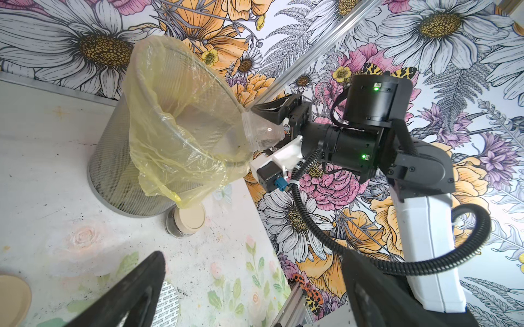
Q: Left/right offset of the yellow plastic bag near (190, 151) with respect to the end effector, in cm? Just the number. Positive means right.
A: -8.9
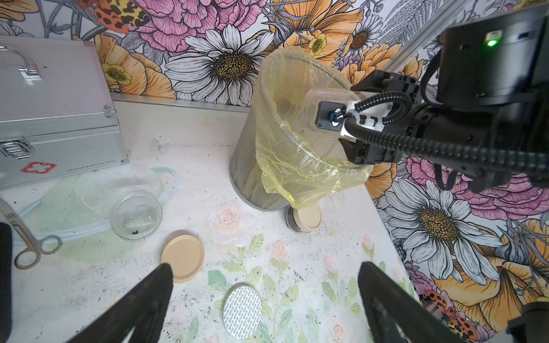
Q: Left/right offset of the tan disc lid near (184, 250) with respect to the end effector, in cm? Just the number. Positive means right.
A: -16.9
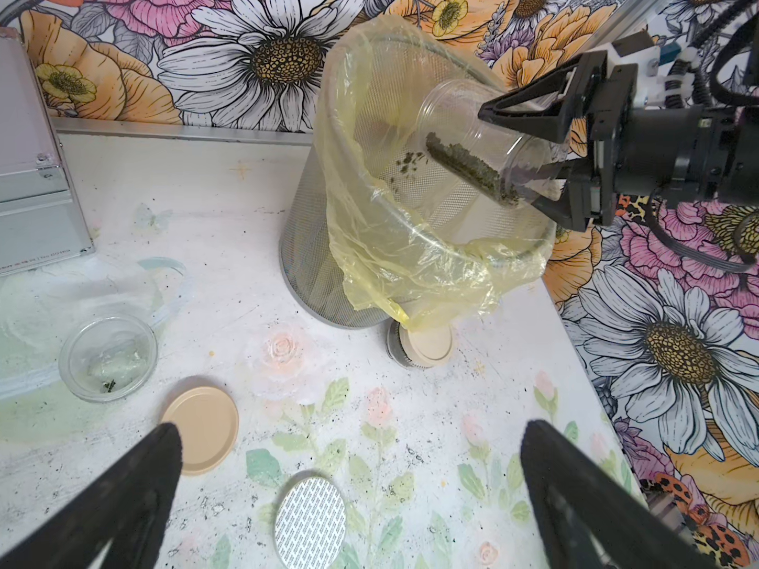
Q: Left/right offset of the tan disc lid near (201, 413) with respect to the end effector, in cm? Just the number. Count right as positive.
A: -16.9
